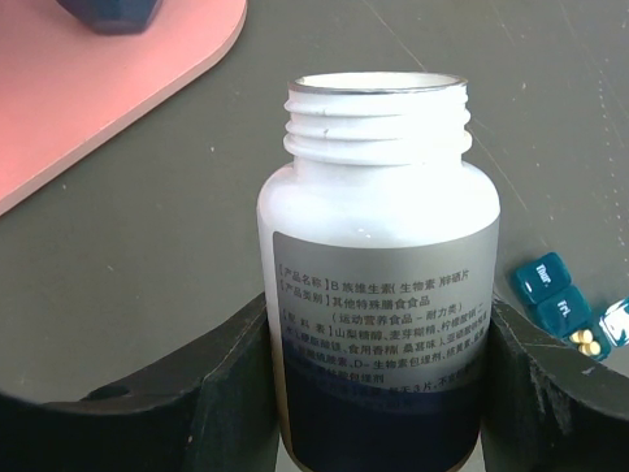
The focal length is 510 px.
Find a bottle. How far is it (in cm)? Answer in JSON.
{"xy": [377, 225], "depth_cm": 9.2}
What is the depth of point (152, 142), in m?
0.378
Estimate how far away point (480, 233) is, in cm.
9.9
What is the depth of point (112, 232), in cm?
35.4
